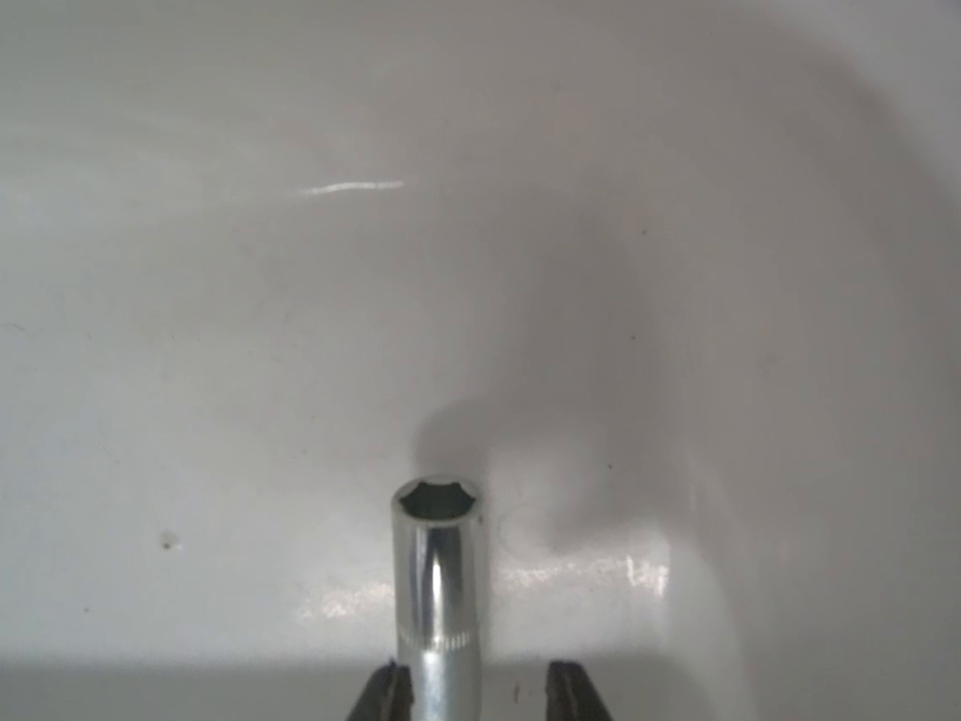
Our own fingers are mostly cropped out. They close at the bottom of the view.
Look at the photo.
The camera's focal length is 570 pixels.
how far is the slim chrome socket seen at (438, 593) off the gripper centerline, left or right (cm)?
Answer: 0.9 cm to the left.
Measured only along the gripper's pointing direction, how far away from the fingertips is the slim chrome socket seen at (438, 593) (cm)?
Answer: 1.7 cm.
